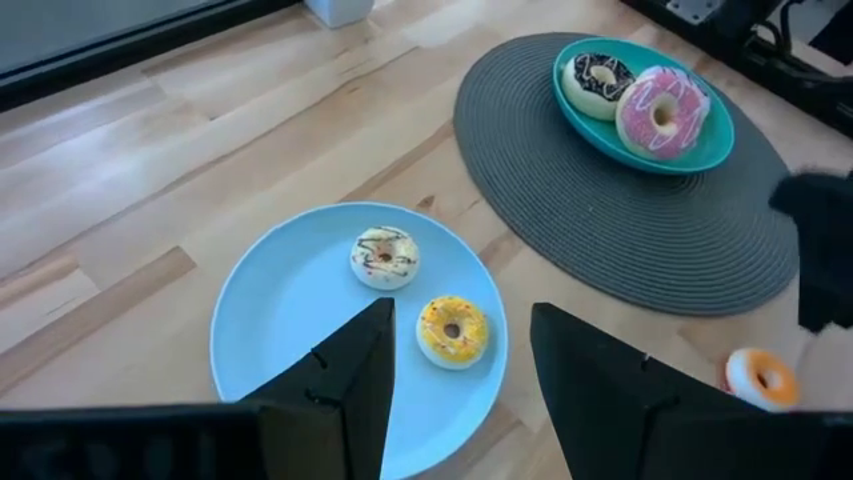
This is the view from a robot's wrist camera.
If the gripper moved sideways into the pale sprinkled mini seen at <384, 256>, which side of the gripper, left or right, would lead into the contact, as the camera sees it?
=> left
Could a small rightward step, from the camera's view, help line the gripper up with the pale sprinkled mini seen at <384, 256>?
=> no
